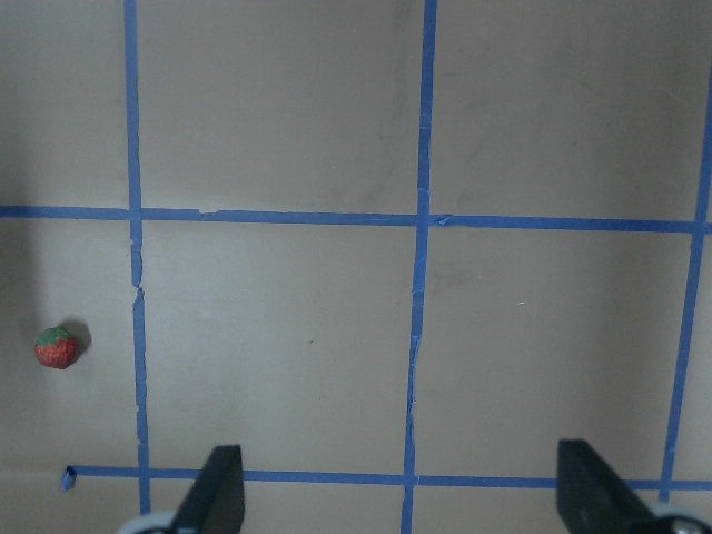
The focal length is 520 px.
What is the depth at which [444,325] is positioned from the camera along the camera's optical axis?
45.1cm

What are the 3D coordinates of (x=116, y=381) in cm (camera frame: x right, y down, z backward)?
(-21.4, 10.0, -45.8)

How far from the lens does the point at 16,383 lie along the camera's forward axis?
1.503ft

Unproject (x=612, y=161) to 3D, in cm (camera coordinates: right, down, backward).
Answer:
(21.3, -8.9, -43.0)

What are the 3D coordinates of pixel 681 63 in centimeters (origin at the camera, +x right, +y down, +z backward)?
(26.4, -16.7, -41.8)

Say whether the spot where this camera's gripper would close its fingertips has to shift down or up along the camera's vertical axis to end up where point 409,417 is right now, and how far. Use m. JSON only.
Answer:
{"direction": "down", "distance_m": 0.076}

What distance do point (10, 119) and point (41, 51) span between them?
62mm

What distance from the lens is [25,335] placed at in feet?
1.48

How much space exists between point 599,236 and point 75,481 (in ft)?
1.70

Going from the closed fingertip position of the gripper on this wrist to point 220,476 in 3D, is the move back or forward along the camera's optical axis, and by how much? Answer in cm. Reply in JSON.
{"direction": "back", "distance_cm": 3.4}

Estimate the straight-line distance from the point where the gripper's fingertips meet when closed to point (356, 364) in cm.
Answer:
29.7

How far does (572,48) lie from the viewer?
417 millimetres

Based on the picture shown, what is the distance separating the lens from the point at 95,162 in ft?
1.41

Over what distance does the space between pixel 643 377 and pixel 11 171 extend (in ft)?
1.88

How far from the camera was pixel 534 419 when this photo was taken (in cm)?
46.4

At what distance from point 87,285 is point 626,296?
0.47 m

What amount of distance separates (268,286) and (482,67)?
254 mm

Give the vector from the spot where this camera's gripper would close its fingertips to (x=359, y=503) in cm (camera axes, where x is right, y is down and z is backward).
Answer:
(-1.0, 15.9, -31.6)

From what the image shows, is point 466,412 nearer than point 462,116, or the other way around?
point 462,116

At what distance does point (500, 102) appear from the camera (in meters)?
0.42

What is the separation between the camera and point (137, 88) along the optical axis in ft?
1.39

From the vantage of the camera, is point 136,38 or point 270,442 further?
point 270,442

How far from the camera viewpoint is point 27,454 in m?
0.47

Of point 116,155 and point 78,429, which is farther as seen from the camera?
point 78,429

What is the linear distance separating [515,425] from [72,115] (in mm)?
464
